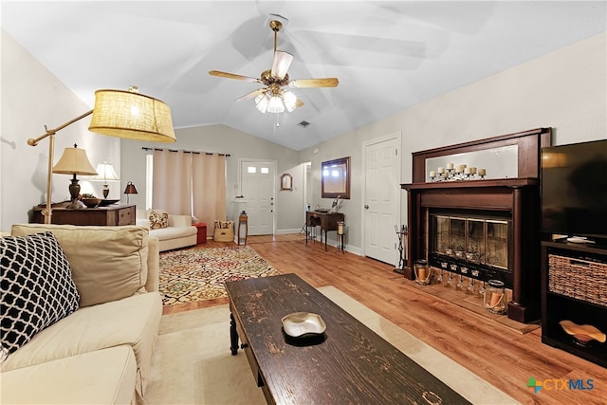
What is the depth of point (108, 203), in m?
3.289
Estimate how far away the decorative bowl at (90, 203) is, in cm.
280.5
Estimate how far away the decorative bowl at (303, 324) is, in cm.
131.0
